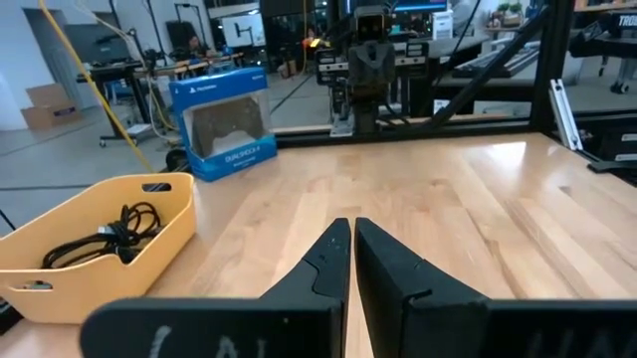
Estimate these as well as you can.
to get to the yellow bin near (90, 283), which way does the gripper go and how far on each axis
Measure in inches.
Answer:
8.4 inches to the left, 4.9 inches down and 5.3 inches forward.
